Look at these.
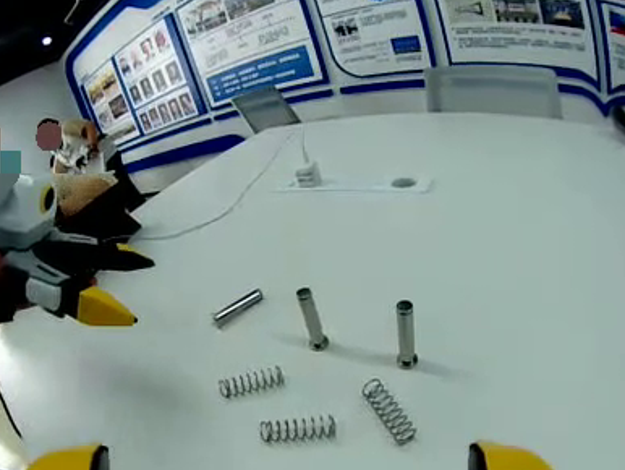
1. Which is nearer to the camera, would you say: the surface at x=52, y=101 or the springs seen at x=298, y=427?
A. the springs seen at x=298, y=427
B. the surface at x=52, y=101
A
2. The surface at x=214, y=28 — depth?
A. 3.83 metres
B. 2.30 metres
B
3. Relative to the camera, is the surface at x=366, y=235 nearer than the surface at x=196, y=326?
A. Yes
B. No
B
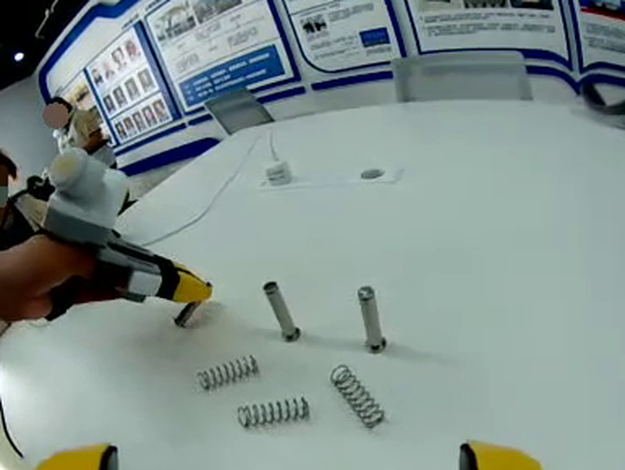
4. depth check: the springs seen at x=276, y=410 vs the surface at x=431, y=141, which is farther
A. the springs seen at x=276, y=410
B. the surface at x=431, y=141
B
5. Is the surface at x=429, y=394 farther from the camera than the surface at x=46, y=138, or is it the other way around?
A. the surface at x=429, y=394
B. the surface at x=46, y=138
B
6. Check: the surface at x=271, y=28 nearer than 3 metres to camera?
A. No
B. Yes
B
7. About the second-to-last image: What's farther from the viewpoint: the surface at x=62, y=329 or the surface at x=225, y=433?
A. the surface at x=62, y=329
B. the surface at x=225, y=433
A
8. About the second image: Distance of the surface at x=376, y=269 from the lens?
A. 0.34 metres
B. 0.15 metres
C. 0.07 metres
A
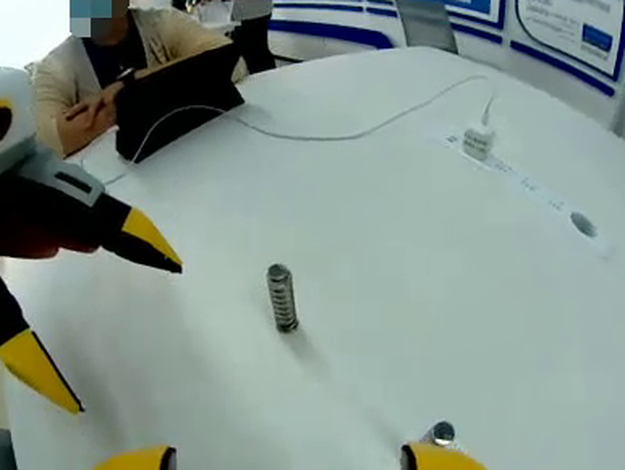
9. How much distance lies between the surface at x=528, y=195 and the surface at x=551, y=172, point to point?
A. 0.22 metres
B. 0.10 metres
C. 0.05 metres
B
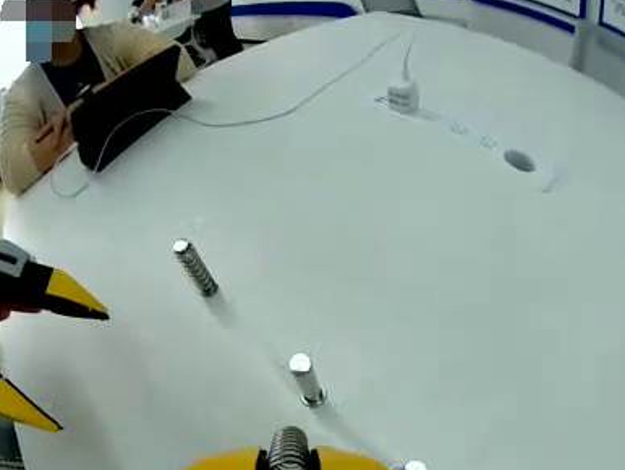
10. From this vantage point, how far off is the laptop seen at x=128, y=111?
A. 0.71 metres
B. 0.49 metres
B
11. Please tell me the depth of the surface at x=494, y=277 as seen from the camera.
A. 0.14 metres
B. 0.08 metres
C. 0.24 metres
C
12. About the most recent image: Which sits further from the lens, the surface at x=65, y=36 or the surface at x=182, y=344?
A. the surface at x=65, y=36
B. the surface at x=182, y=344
A
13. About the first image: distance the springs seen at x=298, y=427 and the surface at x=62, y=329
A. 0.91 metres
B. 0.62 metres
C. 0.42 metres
C
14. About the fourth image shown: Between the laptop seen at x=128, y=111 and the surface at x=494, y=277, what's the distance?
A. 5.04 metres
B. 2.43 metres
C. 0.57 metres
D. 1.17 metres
C
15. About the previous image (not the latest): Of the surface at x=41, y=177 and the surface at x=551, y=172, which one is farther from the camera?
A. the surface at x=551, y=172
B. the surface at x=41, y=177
A
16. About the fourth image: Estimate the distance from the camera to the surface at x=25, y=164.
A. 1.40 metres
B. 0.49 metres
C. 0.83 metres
B
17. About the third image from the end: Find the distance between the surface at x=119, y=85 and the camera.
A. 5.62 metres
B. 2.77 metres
B
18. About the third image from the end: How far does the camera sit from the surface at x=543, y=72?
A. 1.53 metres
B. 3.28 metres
A
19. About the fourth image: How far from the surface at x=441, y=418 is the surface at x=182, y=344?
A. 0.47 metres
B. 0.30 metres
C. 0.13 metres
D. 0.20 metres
D
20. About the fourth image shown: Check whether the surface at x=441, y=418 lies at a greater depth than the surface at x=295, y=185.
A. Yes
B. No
B
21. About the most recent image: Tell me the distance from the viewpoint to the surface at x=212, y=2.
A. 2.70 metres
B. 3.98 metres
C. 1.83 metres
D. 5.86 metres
C
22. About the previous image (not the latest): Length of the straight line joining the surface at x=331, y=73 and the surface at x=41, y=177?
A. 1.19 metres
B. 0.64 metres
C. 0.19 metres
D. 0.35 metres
B
